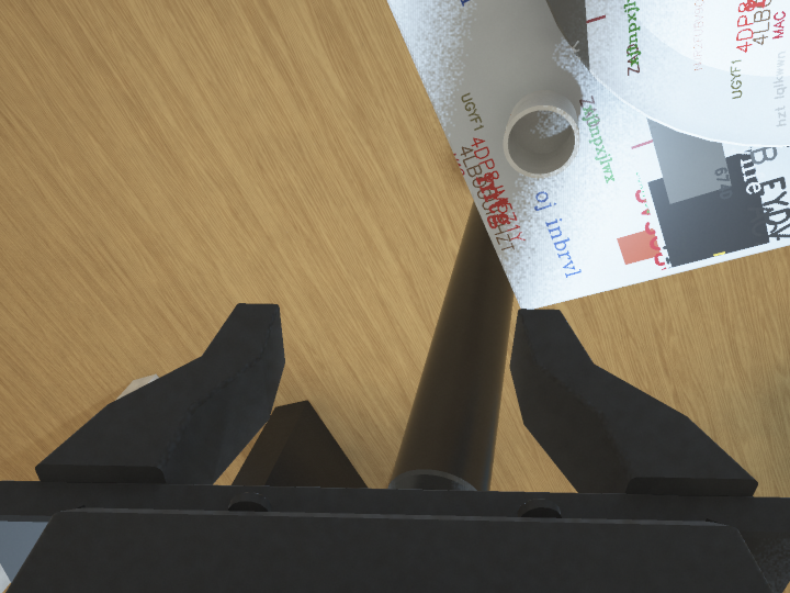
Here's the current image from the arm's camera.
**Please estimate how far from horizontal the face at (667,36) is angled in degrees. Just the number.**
1

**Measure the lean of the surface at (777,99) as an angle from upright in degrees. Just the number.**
60

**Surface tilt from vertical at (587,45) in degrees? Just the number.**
55

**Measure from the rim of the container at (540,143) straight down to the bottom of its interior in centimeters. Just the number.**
3.0

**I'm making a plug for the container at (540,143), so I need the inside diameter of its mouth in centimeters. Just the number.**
3.4

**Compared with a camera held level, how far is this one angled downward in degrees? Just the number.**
54

